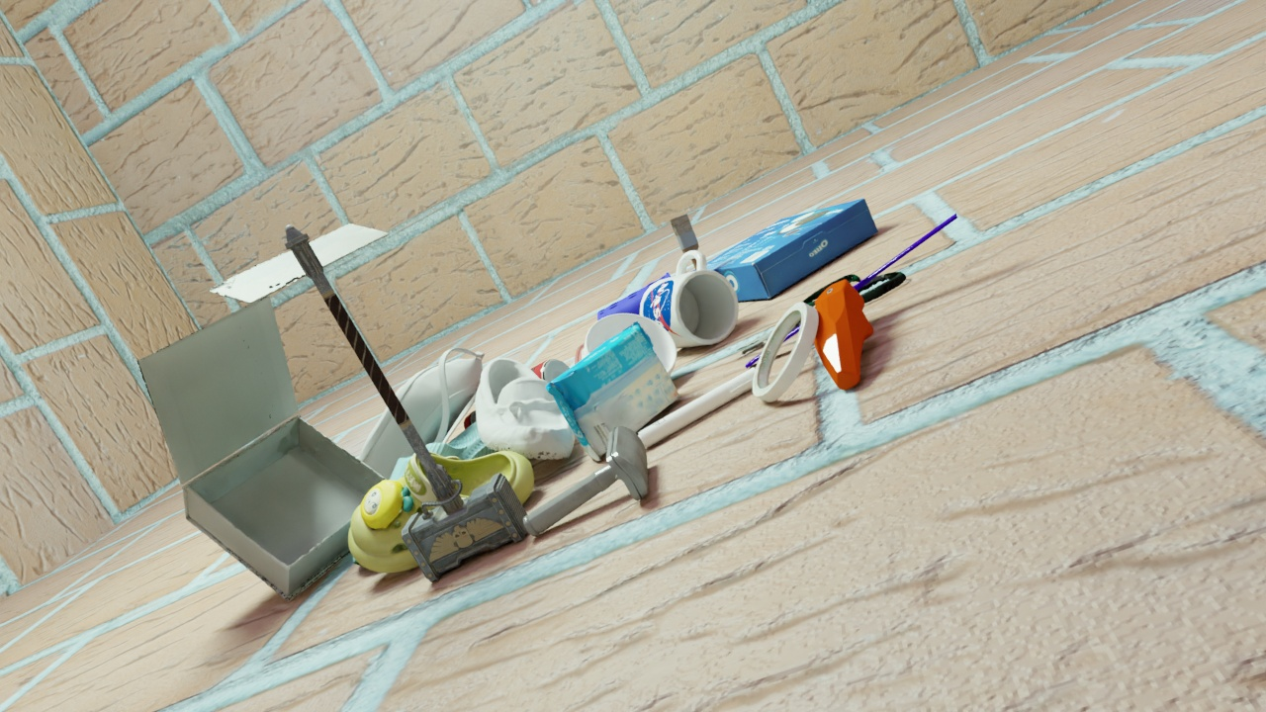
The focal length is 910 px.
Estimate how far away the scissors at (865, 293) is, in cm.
97.1
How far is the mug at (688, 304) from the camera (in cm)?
113.3
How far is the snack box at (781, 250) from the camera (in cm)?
130.9
